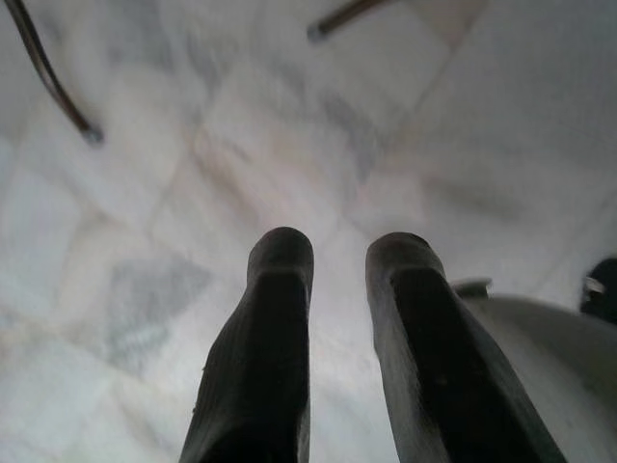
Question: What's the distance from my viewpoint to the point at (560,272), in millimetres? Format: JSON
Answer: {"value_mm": 569}

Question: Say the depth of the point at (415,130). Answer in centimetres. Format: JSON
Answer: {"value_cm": 57.0}

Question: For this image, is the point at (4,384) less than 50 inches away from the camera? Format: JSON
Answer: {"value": true}

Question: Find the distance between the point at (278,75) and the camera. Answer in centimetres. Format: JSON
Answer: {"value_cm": 57.9}

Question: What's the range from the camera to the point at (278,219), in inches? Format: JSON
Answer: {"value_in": 23.8}

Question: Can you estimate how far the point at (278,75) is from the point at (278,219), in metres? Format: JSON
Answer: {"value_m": 0.214}

